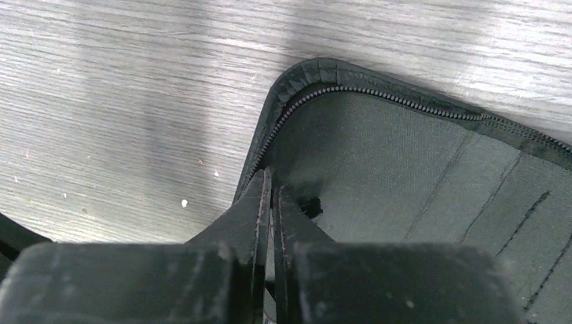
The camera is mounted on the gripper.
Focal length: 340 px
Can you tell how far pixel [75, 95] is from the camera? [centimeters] It's about 17.8 cm away.
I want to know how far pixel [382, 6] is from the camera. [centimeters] 13.6 cm.
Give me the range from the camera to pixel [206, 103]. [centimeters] Close to 16.6 cm.
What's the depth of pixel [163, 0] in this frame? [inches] Its depth is about 5.9 in.
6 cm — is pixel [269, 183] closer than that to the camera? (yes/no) No.
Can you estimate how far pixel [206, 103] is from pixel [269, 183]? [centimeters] ~5.5 cm
